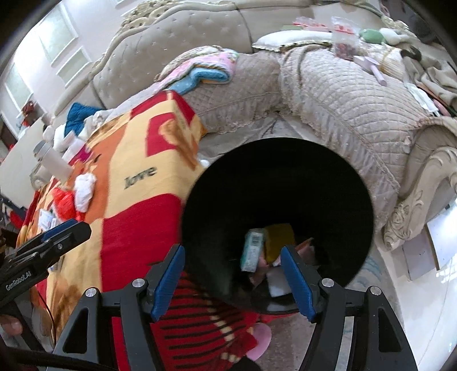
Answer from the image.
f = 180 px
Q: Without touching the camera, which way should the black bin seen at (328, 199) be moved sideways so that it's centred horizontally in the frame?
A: Left
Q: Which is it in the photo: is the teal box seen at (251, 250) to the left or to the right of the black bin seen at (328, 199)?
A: Left
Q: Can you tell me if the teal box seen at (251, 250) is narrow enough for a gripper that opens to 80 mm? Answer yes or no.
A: Yes
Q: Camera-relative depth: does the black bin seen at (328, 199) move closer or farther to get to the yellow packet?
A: Farther
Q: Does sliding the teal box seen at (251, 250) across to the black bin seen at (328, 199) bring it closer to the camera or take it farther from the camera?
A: Closer
